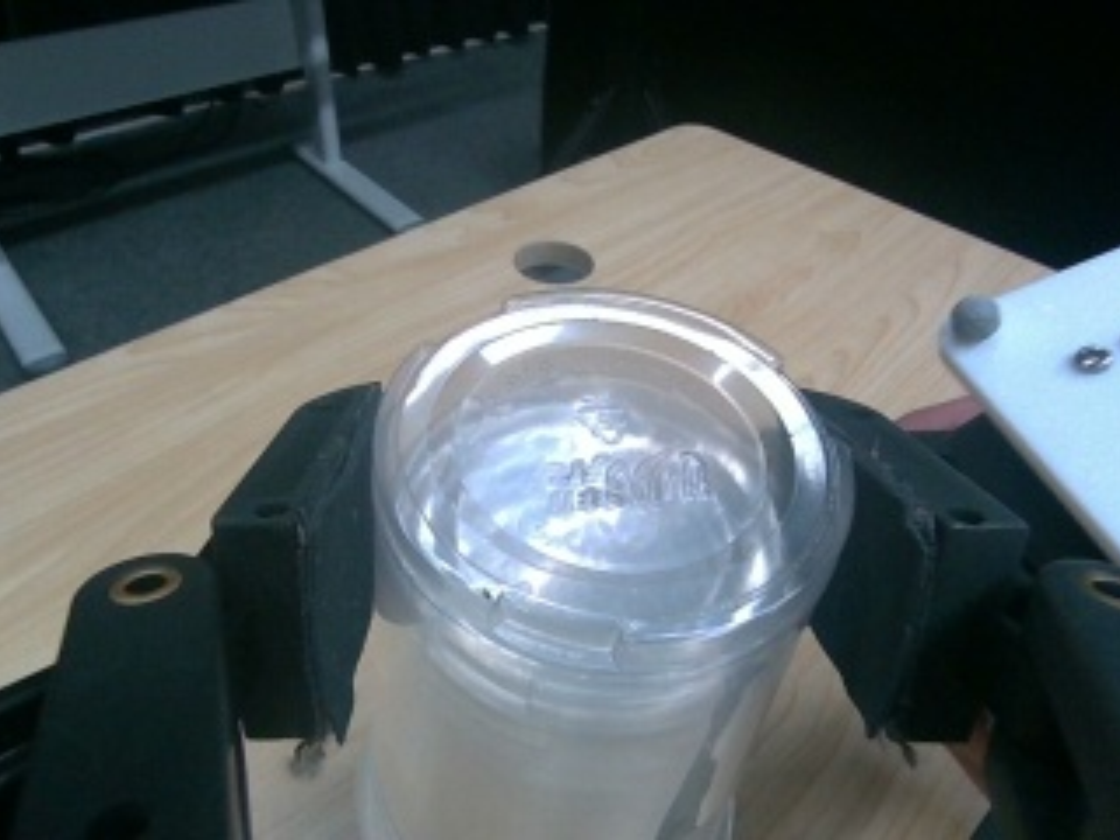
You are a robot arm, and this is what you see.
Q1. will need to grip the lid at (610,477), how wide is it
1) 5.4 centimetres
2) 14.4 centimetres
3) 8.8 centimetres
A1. 1

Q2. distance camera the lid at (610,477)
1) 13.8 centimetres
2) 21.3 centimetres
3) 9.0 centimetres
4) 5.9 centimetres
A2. 3

